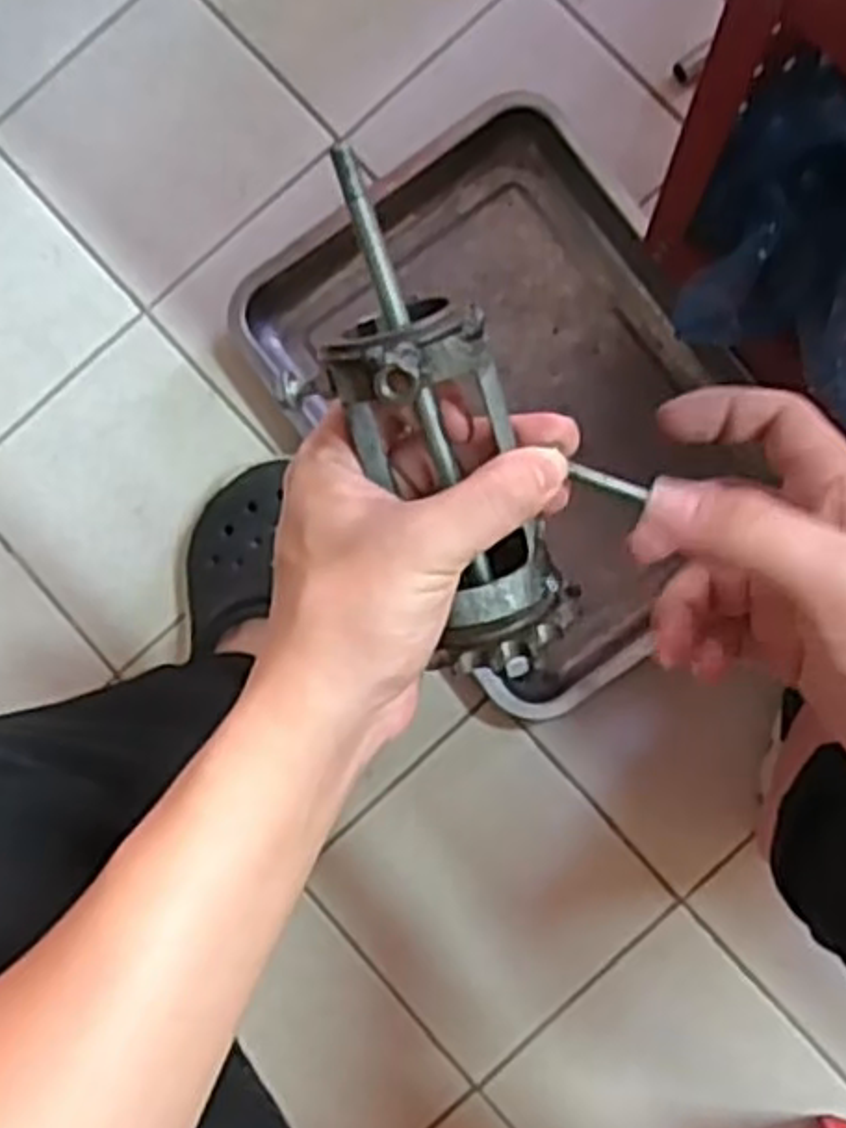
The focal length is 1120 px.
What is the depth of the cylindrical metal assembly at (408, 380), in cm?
34.0
